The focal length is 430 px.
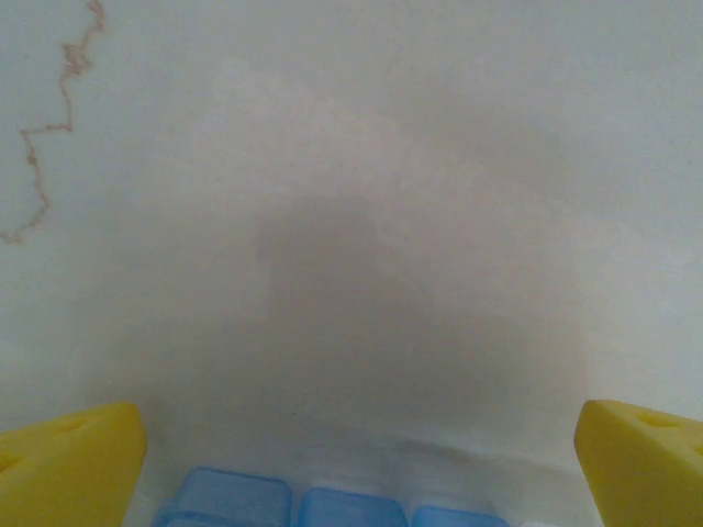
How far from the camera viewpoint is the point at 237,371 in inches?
4.04

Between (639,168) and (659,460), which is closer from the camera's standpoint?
(659,460)

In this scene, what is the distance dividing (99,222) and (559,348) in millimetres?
116

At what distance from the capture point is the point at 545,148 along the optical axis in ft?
0.35

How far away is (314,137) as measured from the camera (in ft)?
0.33

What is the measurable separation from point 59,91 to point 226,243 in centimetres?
5.1

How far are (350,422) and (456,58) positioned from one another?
0.09 metres

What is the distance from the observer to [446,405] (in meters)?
0.11

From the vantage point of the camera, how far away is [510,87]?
105 millimetres

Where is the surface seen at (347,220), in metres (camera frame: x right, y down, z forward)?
(-0.001, -0.010, 0.103)

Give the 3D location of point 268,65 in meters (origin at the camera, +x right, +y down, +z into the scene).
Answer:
(-0.020, -0.046, 0.100)

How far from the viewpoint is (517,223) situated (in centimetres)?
10.7

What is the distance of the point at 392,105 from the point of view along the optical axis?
10.3 centimetres

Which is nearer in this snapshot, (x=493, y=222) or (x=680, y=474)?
(x=680, y=474)

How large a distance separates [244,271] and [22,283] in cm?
5.0

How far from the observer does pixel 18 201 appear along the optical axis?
3.83 inches

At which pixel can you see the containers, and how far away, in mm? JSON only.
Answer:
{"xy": [330, 507], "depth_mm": 102}
